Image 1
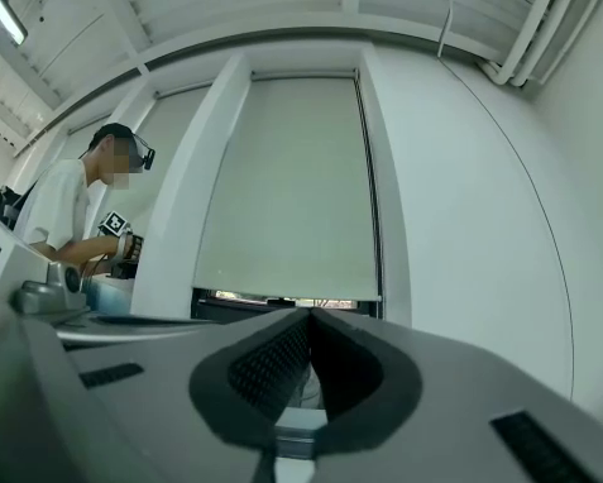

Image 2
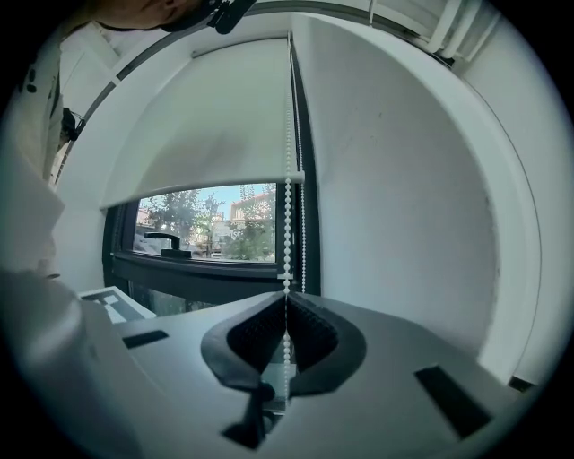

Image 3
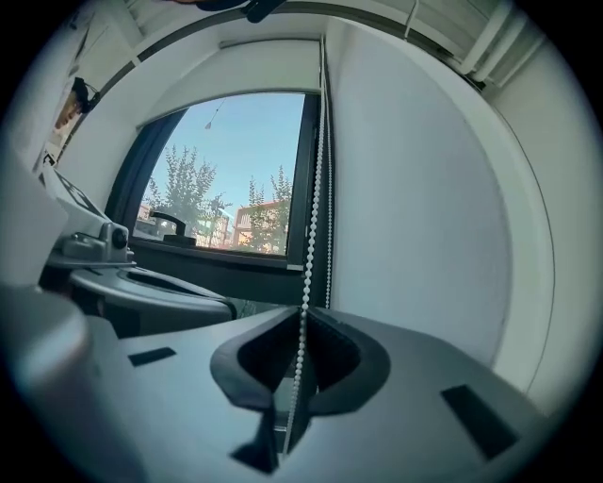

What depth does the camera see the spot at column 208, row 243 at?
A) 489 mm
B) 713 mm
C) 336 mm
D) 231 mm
C
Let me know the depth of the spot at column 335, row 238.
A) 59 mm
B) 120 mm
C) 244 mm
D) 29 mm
C
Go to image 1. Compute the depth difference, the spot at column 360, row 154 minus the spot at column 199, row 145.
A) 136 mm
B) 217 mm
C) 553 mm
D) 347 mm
A
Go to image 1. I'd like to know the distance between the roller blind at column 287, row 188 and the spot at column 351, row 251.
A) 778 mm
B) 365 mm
B
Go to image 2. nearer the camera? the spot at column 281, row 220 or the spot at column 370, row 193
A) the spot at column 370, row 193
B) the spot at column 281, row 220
A
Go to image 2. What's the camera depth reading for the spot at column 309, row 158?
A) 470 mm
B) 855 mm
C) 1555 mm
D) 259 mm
D
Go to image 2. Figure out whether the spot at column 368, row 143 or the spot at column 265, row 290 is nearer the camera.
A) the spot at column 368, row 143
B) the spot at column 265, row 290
A
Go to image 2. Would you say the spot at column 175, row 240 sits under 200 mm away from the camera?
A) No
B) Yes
A
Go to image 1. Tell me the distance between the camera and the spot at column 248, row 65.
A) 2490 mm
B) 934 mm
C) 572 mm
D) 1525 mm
B
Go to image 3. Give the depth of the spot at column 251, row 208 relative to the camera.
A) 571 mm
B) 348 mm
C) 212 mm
B
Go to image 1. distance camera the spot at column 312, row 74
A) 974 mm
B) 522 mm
A
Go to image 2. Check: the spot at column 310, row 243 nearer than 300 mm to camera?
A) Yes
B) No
A
